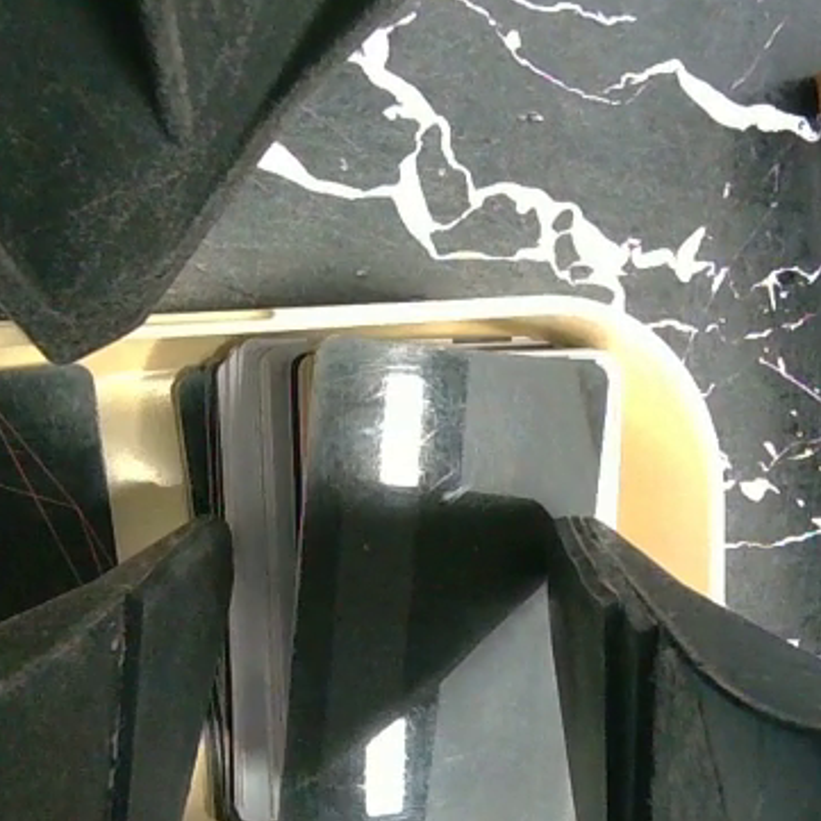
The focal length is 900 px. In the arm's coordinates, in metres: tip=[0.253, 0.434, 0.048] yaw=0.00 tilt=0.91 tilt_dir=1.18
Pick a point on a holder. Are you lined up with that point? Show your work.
Holder: at (662, 444)
Going straight down, the gripper lands at: (387, 529)
Offset right in the image ~ 0.053 m
Offset up in the image ~ 0.013 m
Image right, in the arm's axes = (cos(yaw), sin(yaw)) = (cos(0.00), sin(0.00)) = (1.000, 0.000)
Image up, in the arm's axes = (-sin(yaw), cos(yaw)) = (0.000, 1.000)
Move = offset right * image right + offset up * image up = 0.053 * (1.000, 0.000) + 0.013 * (0.000, 1.000) = (0.053, 0.013) m
Goal = tip + move = (0.253, 0.434) + (0.053, 0.013) = (0.306, 0.447) m
Distance to move = sqrt(0.053**2 + 0.013**2) = 0.055 m
Lined up (within 0.02 m)? 0.055 >= 0.02, so no
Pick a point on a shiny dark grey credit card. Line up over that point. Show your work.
Shiny dark grey credit card: at (435, 626)
Going straight down, the gripper lands at: (387, 529)
Offset right in the image ~ 0.003 m
Offset up in the image ~ -0.014 m
Image right, in the arm's axes = (cos(yaw), sin(yaw)) = (cos(0.00), sin(0.00)) = (1.000, 0.000)
Image up, in the arm's axes = (-sin(yaw), cos(yaw)) = (0.000, 1.000)
Move = offset right * image right + offset up * image up = 0.003 * (1.000, 0.000) + (-0.014) * (0.000, 1.000) = (0.003, -0.014) m
Goal = tip + move = (0.253, 0.434) + (0.003, -0.014) = (0.256, 0.420) m
Distance to move = sqrt(0.003**2 + (-0.014)**2) = 0.014 m
Lined up before moving (within 0.02 m)? 0.014 < 0.02, so yes
